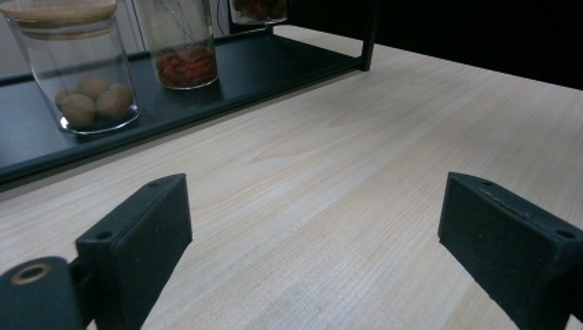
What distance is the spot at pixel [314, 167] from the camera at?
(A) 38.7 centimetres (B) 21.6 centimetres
B

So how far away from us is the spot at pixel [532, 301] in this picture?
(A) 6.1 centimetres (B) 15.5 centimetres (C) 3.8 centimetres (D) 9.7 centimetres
A

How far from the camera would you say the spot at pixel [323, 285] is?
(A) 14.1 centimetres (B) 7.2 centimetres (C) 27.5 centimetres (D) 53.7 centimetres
A

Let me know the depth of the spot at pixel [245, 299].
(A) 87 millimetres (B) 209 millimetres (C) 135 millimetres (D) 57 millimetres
C

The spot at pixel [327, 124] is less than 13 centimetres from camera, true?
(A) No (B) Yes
A

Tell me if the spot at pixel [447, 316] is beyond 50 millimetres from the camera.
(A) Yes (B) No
A

